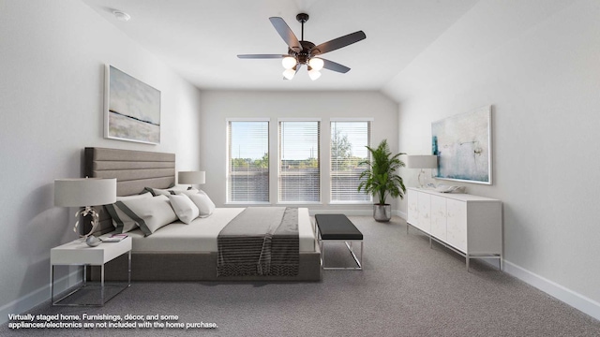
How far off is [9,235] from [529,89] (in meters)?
4.93

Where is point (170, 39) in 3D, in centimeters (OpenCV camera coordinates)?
(-176, -175, 337)

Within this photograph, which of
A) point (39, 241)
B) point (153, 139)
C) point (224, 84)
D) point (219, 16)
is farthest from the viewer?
point (224, 84)

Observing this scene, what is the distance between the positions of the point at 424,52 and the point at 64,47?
173 inches

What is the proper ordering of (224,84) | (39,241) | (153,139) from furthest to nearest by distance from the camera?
1. (224,84)
2. (153,139)
3. (39,241)

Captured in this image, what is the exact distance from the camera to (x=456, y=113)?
379cm

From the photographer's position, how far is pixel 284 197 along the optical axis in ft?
19.4

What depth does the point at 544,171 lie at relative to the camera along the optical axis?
95.7 inches

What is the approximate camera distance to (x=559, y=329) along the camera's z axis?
1866 mm

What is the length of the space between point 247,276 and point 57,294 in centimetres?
175

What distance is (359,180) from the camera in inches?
233

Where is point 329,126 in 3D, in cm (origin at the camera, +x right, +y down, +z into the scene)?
(69, -98, 583)

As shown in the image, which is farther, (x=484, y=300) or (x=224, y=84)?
(x=224, y=84)

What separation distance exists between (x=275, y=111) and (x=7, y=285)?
15.5 ft

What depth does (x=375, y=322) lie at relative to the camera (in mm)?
1955

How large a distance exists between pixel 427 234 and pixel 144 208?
13.2ft

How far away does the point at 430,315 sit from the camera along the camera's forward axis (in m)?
2.05

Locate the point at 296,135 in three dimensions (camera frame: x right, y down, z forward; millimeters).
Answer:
(-78, -788, 5895)

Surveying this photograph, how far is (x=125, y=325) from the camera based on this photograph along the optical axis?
1.93 metres

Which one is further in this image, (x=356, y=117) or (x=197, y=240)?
(x=356, y=117)

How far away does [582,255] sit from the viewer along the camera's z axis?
6.89 feet

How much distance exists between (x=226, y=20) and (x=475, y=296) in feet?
12.9
